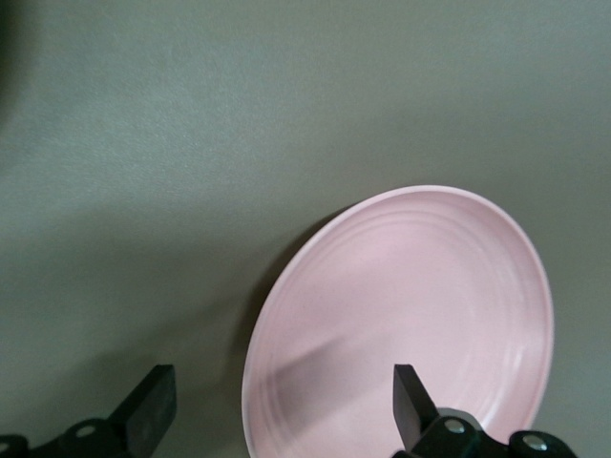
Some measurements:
1. Of the spot at [108, 317] and the spot at [292, 175], is the latter farther from the camera? Reply YES or NO.
YES.
2. Quick check: how far is the spot at [92, 102] from the spot at [594, 46]? Measure in centimeters. Tell me briefly.
Roughly 31.8 centimetres.
3. How far into the scene is the spot at [152, 184], counting from the camera? Measure in centimeters. Tell me briefly.
It's roughly 16.5 centimetres from the lens.
4. Find the depth of the spot at [594, 46]. Measure in centimeters. Tell me briefly.
Close to 25.8 centimetres.
5. closer one? the spot at [92, 102] / the spot at [294, 80]
Tell me briefly.
I'd say the spot at [92, 102].
6. Please report the distance between the lens and the spot at [575, 22]. Measure in centimeters. Tell me briefly.
Approximately 24.9 centimetres.
